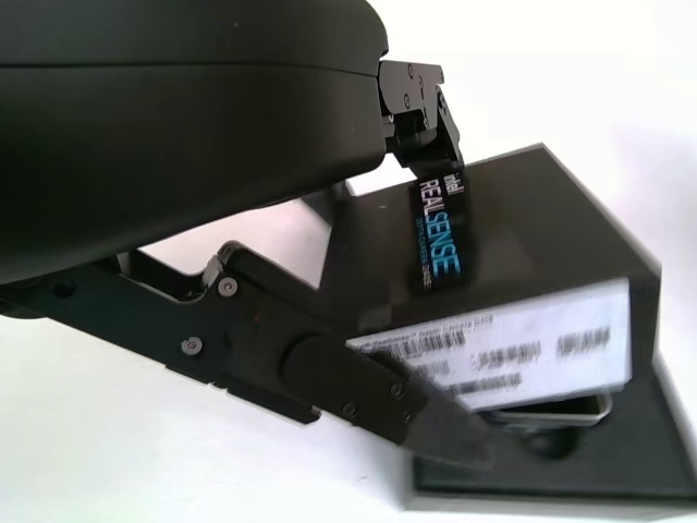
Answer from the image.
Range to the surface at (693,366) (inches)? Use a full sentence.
The distance from the camera to the surface at (693,366) is 8.2 in.

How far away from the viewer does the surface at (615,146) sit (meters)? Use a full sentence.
The surface at (615,146) sits 0.270 m from the camera.

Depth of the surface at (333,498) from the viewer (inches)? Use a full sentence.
Along the camera's viewing axis, the surface at (333,498) is 6.8 in out.

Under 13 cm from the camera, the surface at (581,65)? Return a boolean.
false

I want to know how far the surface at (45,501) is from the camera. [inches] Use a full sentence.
The z-distance from the camera to the surface at (45,501) is 7.0 in.

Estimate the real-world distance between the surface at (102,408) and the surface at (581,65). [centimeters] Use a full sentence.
The vector from the surface at (102,408) to the surface at (581,65) has a length of 37.2 cm.

